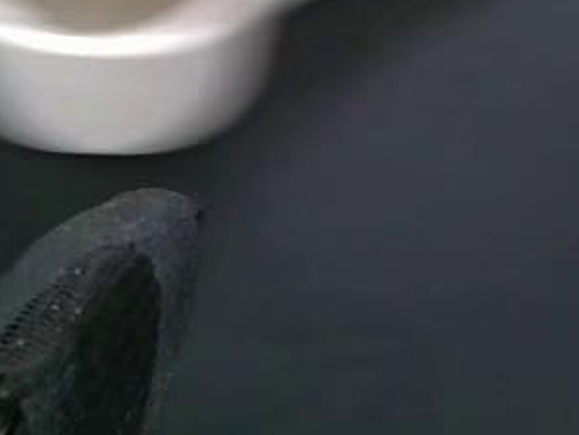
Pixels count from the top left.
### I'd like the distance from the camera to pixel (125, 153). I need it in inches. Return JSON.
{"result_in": 6.3}

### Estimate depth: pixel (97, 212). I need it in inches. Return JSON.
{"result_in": 3.7}

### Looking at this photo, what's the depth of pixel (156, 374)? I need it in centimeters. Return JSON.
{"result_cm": 8.9}

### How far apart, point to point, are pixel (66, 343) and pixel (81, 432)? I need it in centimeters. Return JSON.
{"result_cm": 0.8}

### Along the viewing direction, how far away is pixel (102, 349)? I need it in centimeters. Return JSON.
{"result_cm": 7.7}

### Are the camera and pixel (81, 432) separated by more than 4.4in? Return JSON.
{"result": false}

